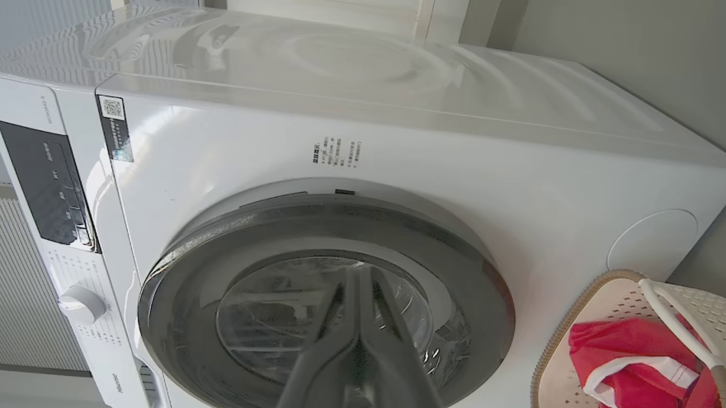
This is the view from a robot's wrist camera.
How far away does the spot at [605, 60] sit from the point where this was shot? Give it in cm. Roughly 76.7 centimeters.
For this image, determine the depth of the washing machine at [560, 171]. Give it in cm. Roughly 42.7 centimeters.
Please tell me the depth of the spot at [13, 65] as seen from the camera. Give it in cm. Roughly 39.4 centimeters.
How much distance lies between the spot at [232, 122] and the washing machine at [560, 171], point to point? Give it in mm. Roughly 331 millimeters.
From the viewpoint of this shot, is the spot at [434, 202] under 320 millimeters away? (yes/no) No.
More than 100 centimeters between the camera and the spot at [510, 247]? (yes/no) No.
